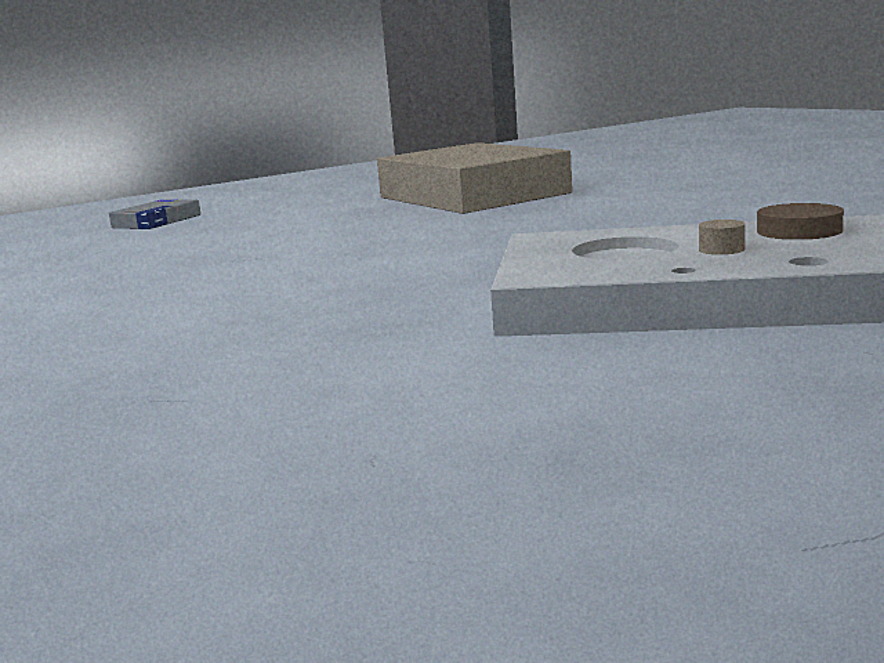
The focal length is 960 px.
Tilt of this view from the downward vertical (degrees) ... 73 degrees
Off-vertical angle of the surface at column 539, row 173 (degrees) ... 0 degrees
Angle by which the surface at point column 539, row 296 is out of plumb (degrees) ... 0 degrees
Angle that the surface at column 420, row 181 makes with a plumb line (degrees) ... 0 degrees
